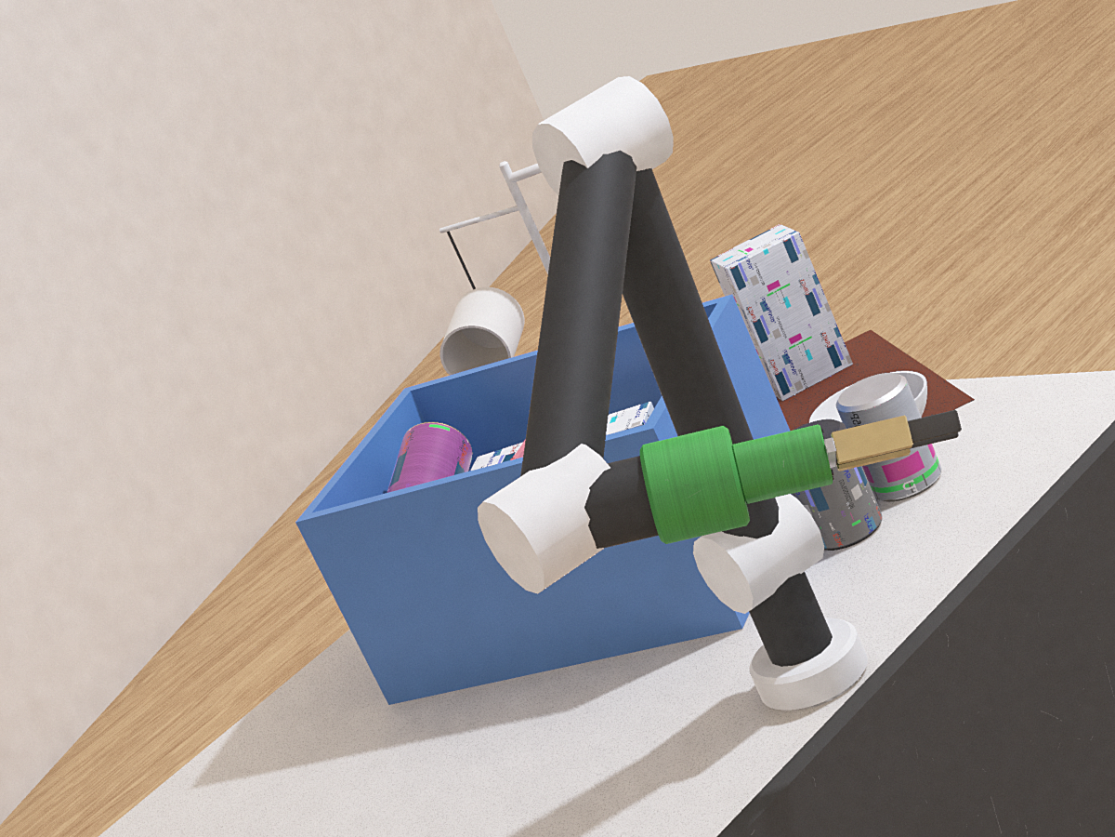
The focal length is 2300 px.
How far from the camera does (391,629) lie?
2299 mm

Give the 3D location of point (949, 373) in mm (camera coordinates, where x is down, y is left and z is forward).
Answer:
(-96, -836, 4910)

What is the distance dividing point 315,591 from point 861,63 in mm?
3179

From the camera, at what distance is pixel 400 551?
7.386 ft

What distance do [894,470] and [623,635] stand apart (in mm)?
315

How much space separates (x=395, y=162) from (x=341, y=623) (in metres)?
2.038

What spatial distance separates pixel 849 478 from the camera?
7.262ft

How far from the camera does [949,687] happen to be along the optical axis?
1.802m

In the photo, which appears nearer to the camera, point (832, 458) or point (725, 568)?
point (832, 458)

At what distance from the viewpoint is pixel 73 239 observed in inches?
213.61

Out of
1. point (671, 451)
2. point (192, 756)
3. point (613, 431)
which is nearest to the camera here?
point (671, 451)

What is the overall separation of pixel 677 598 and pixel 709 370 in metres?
0.361

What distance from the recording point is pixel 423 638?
2.292m

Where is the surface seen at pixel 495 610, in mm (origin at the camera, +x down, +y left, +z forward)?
(188, 60, 2248)

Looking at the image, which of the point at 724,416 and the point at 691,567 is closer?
the point at 724,416

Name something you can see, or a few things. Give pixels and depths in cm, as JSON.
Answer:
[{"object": "can", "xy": [882, 405], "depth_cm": 224.0}]

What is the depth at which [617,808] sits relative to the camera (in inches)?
77.29

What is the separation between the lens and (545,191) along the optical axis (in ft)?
24.457
